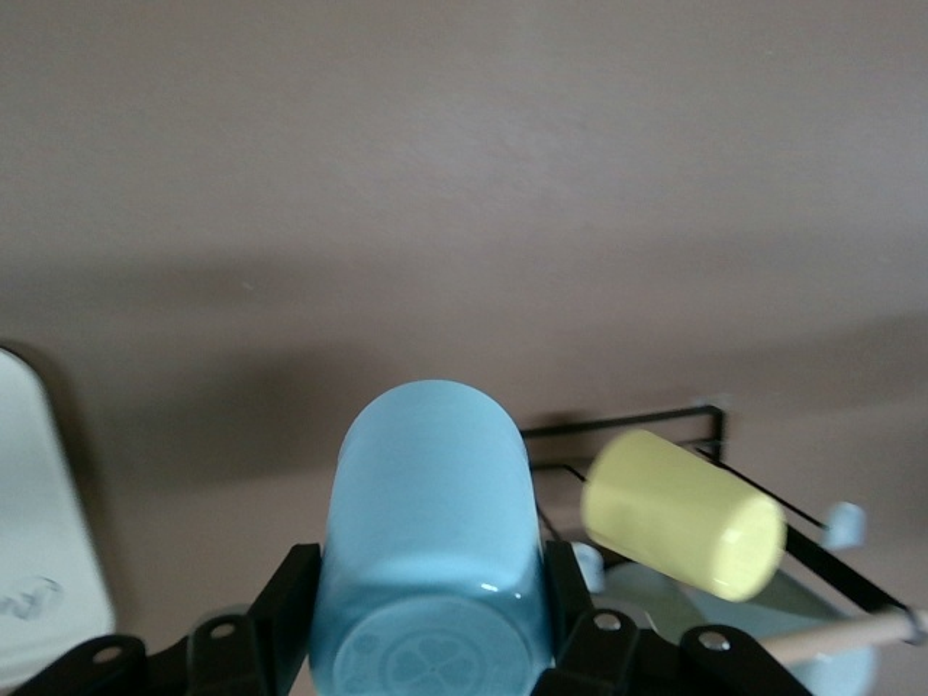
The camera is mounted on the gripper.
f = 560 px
**Question:** What depth would a depth sensor at the camera report for the yellow cup at x=682, y=511?
**Answer:** 28.4 cm

**Question:** How much is the width of the yellow cup at x=682, y=511?
**Answer:** 6.4 cm

**Question:** Give me the range from the camera to the blue cup at x=428, y=528.
**Answer:** 12.5 cm

